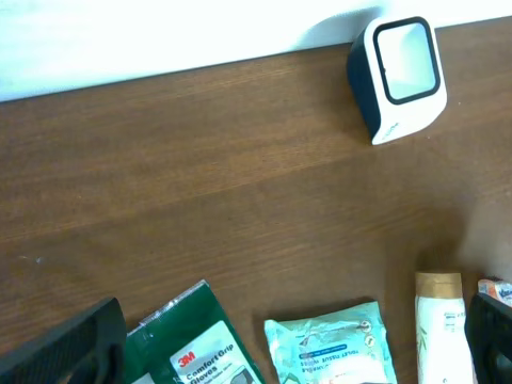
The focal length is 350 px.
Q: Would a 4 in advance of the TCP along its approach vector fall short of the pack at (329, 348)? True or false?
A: True
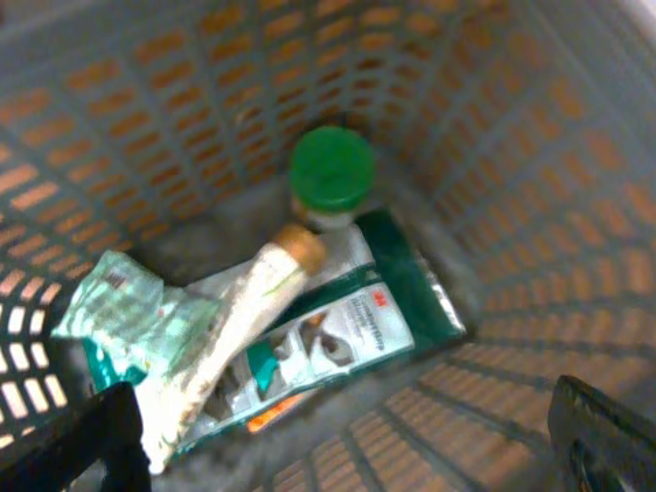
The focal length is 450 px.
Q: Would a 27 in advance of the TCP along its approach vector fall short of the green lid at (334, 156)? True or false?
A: False
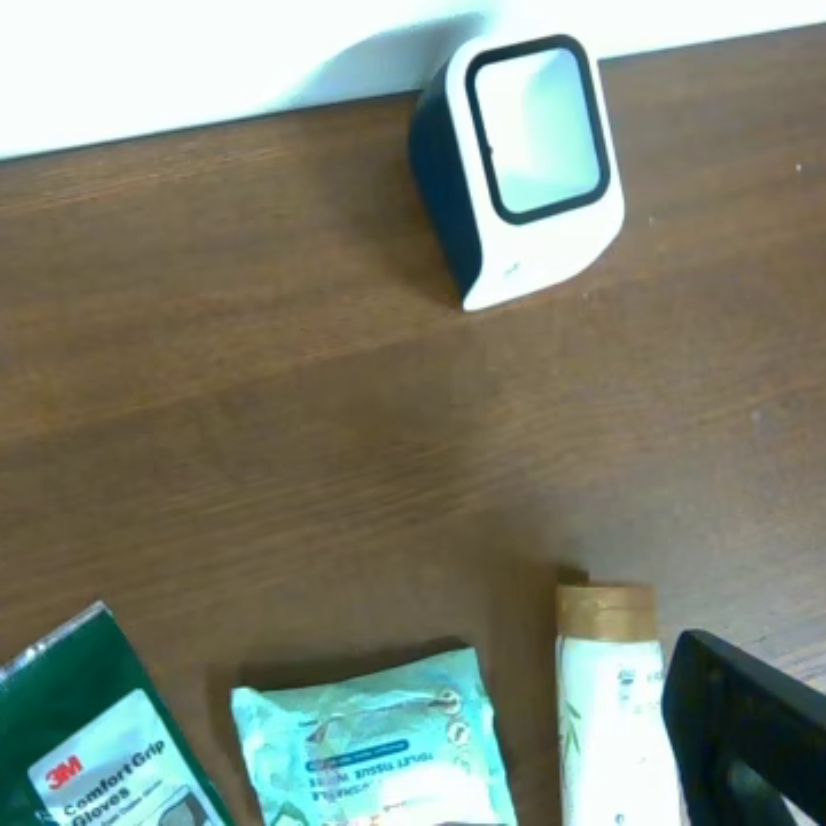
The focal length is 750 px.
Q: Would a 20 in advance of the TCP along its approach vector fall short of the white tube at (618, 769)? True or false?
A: False
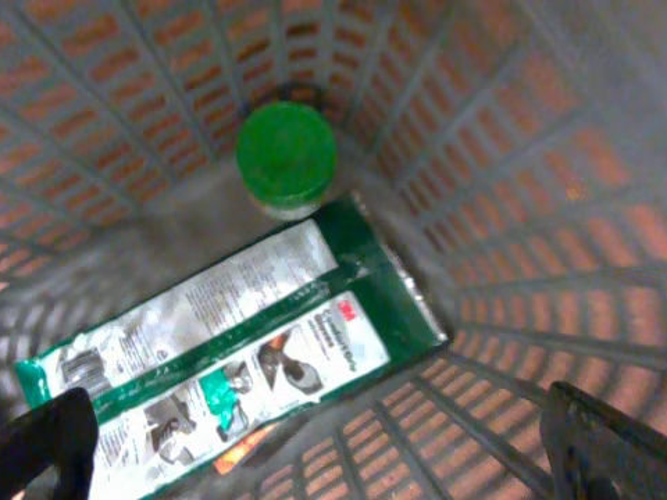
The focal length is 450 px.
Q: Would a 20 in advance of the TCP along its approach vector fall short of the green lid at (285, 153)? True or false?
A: False
